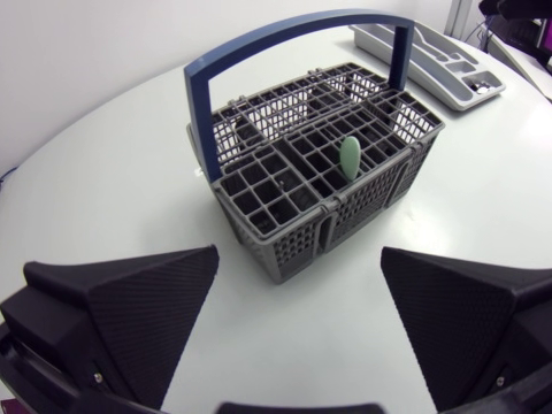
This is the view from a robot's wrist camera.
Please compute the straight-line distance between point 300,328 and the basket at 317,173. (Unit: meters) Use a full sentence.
The distance separating point 300,328 and the basket at 317,173 is roughly 0.156 metres.
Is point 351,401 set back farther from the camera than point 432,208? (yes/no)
no
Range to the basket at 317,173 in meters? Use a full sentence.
The range from the camera to the basket at 317,173 is 0.189 metres.
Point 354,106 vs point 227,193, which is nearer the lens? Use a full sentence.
Between point 354,106 and point 227,193, the one closer to the camera is point 227,193.
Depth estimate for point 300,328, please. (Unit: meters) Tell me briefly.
Point 300,328 has a depth from the camera of 0.241 metres.
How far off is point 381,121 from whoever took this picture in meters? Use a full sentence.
The distance between the camera and point 381,121 comes out to 0.216 metres.
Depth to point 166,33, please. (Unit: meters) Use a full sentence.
Relative to the camera, point 166,33 sits at a depth of 0.475 metres.
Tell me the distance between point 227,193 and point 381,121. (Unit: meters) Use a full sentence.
The direct distance between point 227,193 and point 381,121 works out to 0.152 metres.
